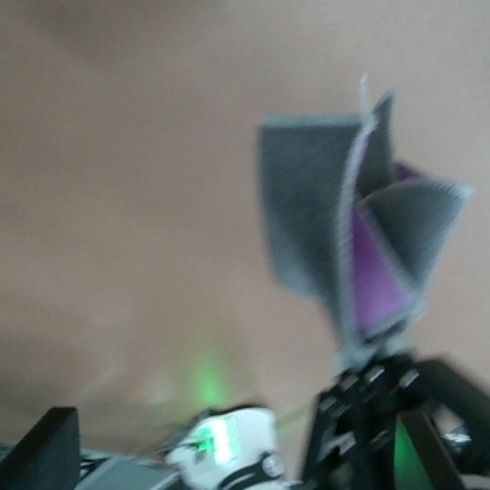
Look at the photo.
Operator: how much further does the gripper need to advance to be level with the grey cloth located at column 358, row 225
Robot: 4.6 inches.
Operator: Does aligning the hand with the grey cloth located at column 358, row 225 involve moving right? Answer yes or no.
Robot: Yes.
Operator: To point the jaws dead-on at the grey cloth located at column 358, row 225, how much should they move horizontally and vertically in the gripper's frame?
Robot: Right: 2.1 inches; up: 2.3 inches.
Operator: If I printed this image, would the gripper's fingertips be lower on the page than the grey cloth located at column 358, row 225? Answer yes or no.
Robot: Yes.
